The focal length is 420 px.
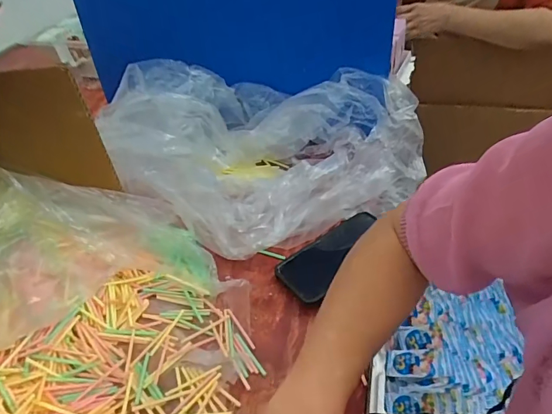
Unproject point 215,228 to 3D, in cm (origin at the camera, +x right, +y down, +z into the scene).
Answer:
(-7.9, 2.9, 54.7)

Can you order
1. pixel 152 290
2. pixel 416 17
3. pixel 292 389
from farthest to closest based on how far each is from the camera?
pixel 416 17 > pixel 152 290 > pixel 292 389

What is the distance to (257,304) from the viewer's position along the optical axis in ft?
1.713

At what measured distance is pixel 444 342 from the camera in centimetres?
87.1

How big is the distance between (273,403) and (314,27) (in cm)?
44.3

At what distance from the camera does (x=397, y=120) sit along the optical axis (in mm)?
608

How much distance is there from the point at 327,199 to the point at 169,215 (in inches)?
8.65

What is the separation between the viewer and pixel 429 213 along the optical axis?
338 mm

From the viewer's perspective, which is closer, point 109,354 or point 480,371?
point 109,354

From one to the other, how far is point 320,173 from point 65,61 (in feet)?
2.574

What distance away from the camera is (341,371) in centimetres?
31.8

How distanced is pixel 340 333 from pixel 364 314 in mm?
28

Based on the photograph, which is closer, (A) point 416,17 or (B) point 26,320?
(B) point 26,320

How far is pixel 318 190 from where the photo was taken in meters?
0.581

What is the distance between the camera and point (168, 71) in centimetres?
66.7

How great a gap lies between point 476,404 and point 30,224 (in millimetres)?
781

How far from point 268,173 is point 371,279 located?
1.160ft

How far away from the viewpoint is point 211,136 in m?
0.680

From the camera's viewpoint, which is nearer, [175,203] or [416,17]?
[175,203]

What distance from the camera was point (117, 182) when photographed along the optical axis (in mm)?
558

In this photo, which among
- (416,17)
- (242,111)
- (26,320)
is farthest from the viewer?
(416,17)

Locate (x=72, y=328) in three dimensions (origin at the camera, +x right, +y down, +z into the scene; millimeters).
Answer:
(-236, 140, 483)

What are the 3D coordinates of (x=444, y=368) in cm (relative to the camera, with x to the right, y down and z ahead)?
(32.9, 31.5, 81.8)
